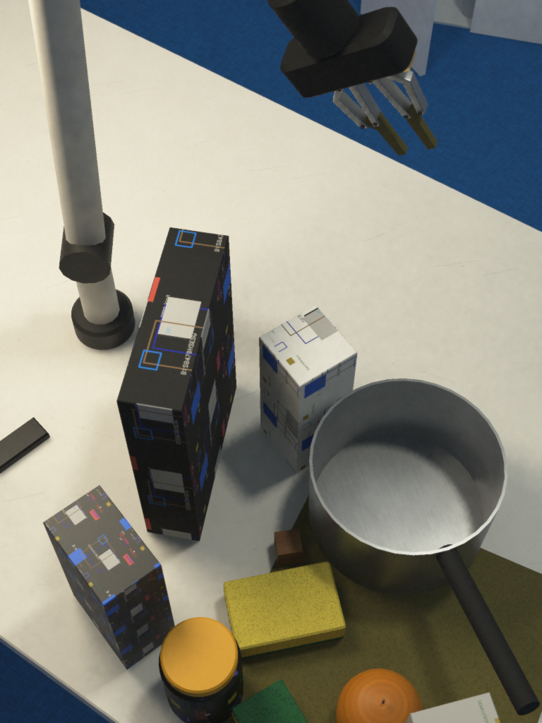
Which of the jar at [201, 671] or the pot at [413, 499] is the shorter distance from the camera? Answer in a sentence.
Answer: Of the jar at [201, 671] and the pot at [413, 499], nearest the camera position is the jar.
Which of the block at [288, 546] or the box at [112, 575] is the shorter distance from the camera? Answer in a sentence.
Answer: Of the block at [288, 546] and the box at [112, 575], nearest the camera position is the box.
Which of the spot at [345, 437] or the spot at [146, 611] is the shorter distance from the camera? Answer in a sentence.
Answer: Of the spot at [345, 437] and the spot at [146, 611], nearest the camera position is the spot at [146, 611].
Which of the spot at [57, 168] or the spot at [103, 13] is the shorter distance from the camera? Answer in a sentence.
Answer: Of the spot at [57, 168] and the spot at [103, 13], nearest the camera position is the spot at [57, 168].
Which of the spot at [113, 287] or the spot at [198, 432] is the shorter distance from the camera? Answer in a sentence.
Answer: Of the spot at [113, 287] and the spot at [198, 432], nearest the camera position is the spot at [198, 432].
